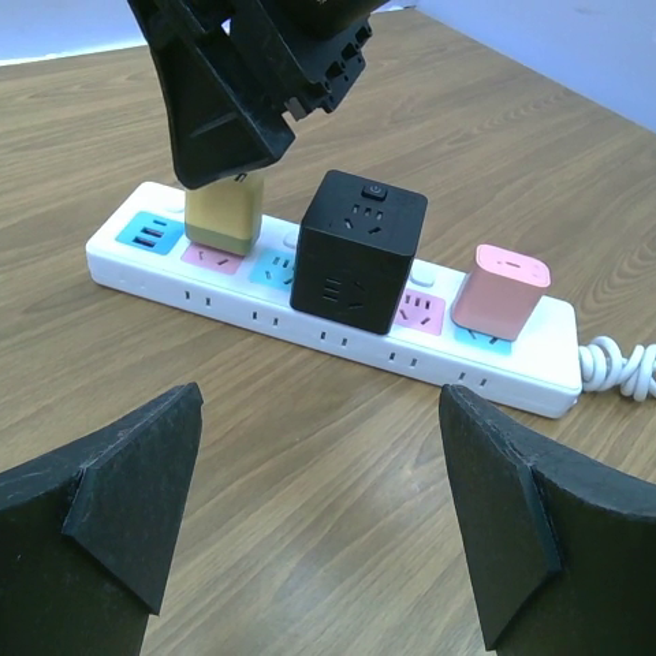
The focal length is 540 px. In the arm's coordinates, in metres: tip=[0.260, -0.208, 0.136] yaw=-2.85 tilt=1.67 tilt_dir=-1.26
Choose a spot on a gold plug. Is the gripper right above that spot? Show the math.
Gold plug: at (223, 211)
Spot straight below the gripper: (287, 568)
Error right in the picture ≈ -0.053 m
Error up in the picture ≈ 0.164 m
Picture right, in the arm's axes = (cos(yaw), sin(yaw)) = (cos(-2.85), sin(-2.85)) = (-0.958, -0.287)
Picture up, in the arm's axes = (-sin(yaw), cos(yaw)) = (0.287, -0.958)
Move = error right * picture right + error up * picture up = -0.053 * (-0.958, -0.287) + 0.164 * (0.287, -0.958) = (0.098, -0.142) m
New position = tip + move = (0.260, -0.208) + (0.098, -0.142) = (0.358, -0.350) m
Distance to move = sqrt(0.098^2 + (-0.142)^2) = 0.173 m
Lined up (within 0.02 m)? 0.173 >= 0.02, so no
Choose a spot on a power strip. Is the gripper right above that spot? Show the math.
Power strip: at (141, 256)
Spot straight below the gripper: (287, 568)
Error right in the picture ≈ -0.100 m
Error up in the picture ≈ 0.157 m
Picture right, in the arm's axes = (cos(yaw), sin(yaw)) = (cos(-2.85), sin(-2.85)) = (-0.958, -0.287)
Picture up, in the arm's axes = (-sin(yaw), cos(yaw)) = (0.287, -0.958)
Move = error right * picture right + error up * picture up = -0.100 * (-0.958, -0.287) + 0.157 * (0.287, -0.958) = (0.141, -0.122) m
New position = tip + move = (0.260, -0.208) + (0.141, -0.122) = (0.401, -0.330) m
Distance to move = sqrt(0.141^2 + (-0.122)^2) = 0.186 m
Lined up (within 0.02 m)? 0.186 >= 0.02, so no
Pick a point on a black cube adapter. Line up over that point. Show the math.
Black cube adapter: at (360, 231)
Spot straight below the gripper: (287, 568)
Error right in the picture ≈ 0.020 m
Error up in the picture ≈ 0.129 m
Picture right, in the arm's axes = (cos(yaw), sin(yaw)) = (cos(-2.85), sin(-2.85)) = (-0.958, -0.287)
Picture up, in the arm's axes = (-sin(yaw), cos(yaw)) = (0.287, -0.958)
Move = error right * picture right + error up * picture up = 0.020 * (-0.958, -0.287) + 0.129 * (0.287, -0.958) = (0.018, -0.129) m
New position = tip + move = (0.260, -0.208) + (0.018, -0.129) = (0.278, -0.337) m
Distance to move = sqrt(0.018^2 + (-0.129)^2) = 0.130 m
Lined up before moving (within 0.02 m)? 0.130 >= 0.02, so no
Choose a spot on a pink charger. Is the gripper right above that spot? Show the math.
Pink charger: at (506, 283)
Spot straight below the gripper: (287, 568)
Error right in the picture ≈ 0.102 m
Error up in the picture ≈ 0.127 m
Picture right, in the arm's axes = (cos(yaw), sin(yaw)) = (cos(-2.85), sin(-2.85)) = (-0.958, -0.287)
Picture up, in the arm's axes = (-sin(yaw), cos(yaw)) = (0.287, -0.958)
Move = error right * picture right + error up * picture up = 0.102 * (-0.958, -0.287) + 0.127 * (0.287, -0.958) = (-0.061, -0.151) m
New position = tip + move = (0.260, -0.208) + (-0.061, -0.151) = (0.199, -0.359) m
Distance to move = sqrt((-0.061)^2 + (-0.151)^2) = 0.163 m
Lined up (within 0.02 m)? 0.163 >= 0.02, so no
